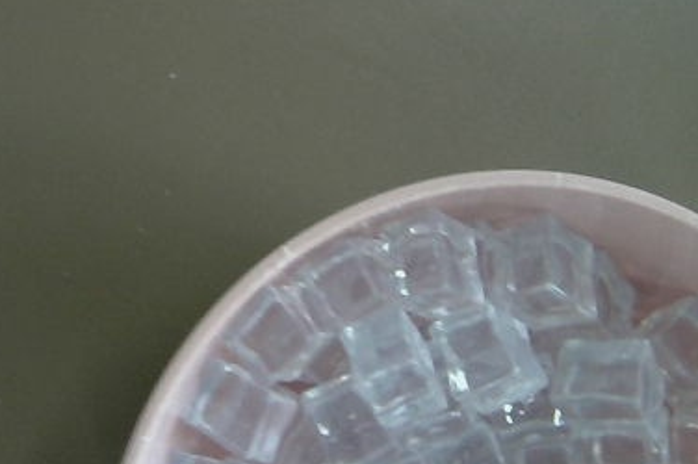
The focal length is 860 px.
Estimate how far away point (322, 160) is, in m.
0.301
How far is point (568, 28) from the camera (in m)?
0.309
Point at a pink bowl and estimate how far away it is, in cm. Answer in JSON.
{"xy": [667, 249], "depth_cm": 22.3}
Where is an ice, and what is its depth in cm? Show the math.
Position in the image: (247, 416)
Endpoints: (223, 445), (255, 381)
Size in pixels = √((255 - 223)² + (445 - 381)²) = 72 px
Real size ≈ 2.0 cm
Distance = focal length × real size / size in pixels = 860 × 2.0 / 72 = 23.9 cm
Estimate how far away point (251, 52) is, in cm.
30.1
